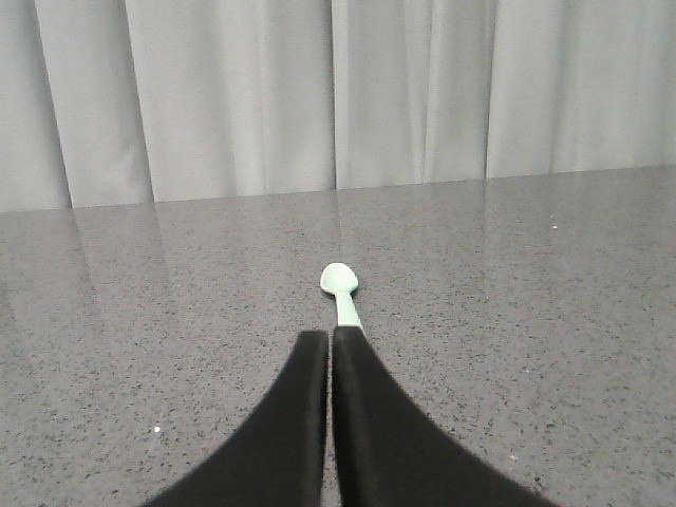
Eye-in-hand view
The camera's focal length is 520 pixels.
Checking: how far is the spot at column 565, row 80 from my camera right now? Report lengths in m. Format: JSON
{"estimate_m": 0.791}

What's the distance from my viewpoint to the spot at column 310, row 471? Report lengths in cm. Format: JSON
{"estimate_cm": 6.7}

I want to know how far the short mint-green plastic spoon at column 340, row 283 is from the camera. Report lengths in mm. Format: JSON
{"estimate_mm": 451}

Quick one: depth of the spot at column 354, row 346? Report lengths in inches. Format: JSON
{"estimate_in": 4.2}

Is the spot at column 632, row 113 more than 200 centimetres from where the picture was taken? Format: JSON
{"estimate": false}

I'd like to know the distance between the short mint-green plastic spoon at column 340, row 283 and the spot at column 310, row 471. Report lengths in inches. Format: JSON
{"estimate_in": 15.2}

